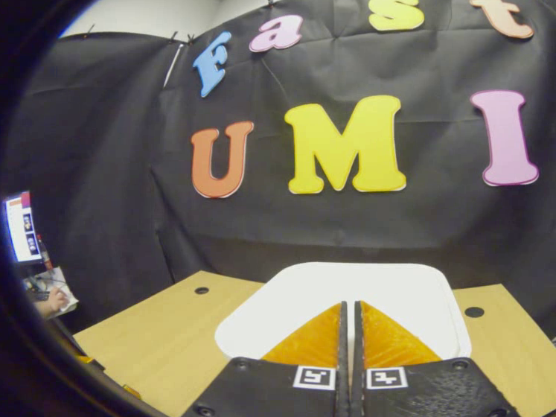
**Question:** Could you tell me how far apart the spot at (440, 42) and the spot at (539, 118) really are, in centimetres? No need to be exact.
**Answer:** 39 cm

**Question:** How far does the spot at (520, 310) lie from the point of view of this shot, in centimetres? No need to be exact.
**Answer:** 31 cm

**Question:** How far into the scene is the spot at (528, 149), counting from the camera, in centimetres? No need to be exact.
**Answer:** 32 cm

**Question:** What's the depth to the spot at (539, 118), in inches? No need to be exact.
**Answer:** 11 in

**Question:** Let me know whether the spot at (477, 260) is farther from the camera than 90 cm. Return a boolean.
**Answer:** False

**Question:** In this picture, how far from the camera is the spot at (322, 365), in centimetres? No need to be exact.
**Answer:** 8 cm

